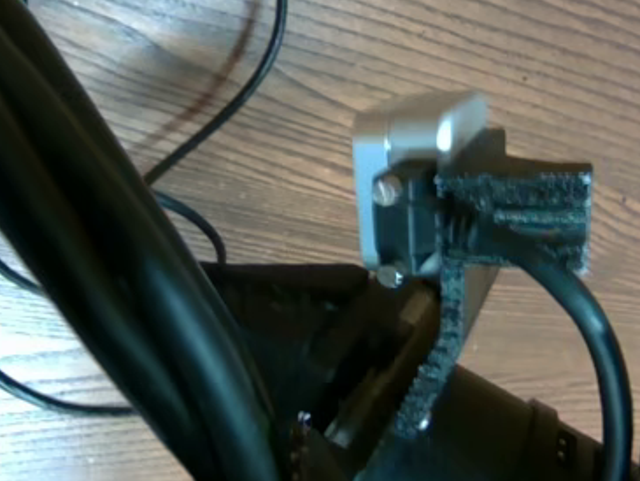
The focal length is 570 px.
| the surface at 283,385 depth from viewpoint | 0.148 m |
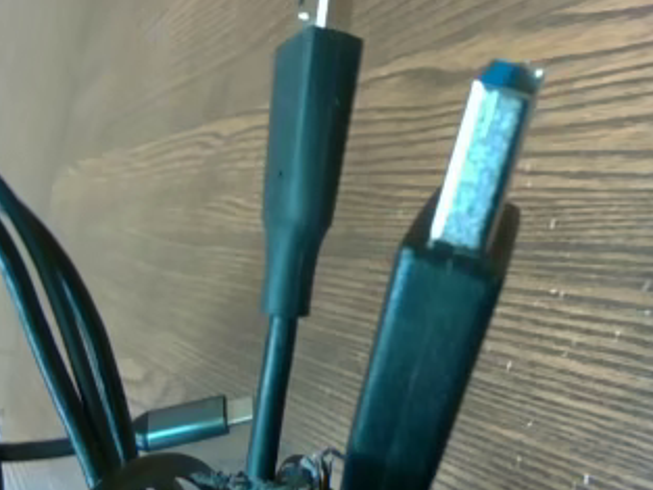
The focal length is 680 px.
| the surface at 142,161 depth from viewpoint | 0.552 m |
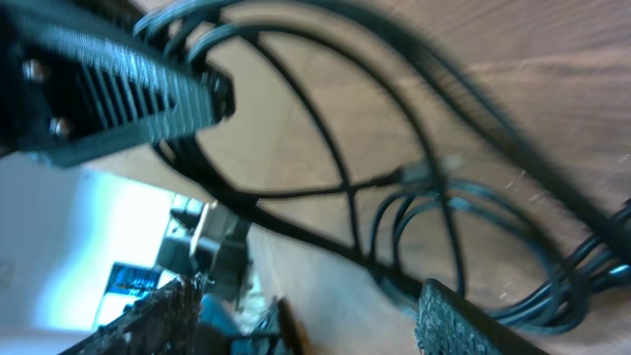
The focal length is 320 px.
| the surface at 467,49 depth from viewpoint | 0.300 m |
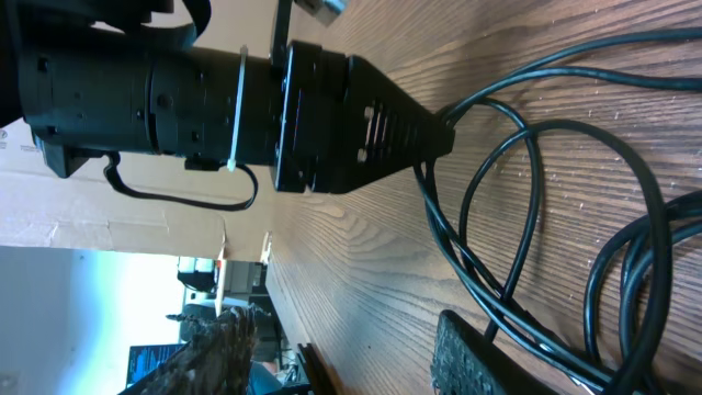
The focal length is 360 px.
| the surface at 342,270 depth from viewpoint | 0.439 m |
